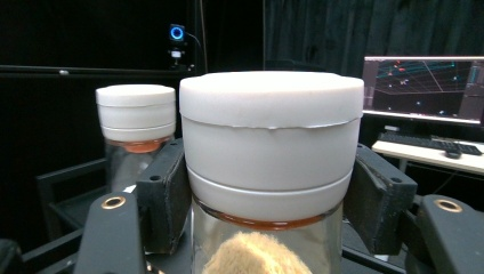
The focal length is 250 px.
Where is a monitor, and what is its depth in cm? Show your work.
Location: (422, 88)
Edges: (423, 56), (423, 119)
Size in the image = 119 - 56 = 63 px
Real size: about 35.3 cm
Depth = focal length * real size / size in the image = 250 * 35.3 / 63 = 140.1 cm
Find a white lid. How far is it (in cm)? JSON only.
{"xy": [257, 99], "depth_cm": 5.5}
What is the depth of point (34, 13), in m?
0.774
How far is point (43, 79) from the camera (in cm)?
80.0
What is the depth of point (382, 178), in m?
0.069
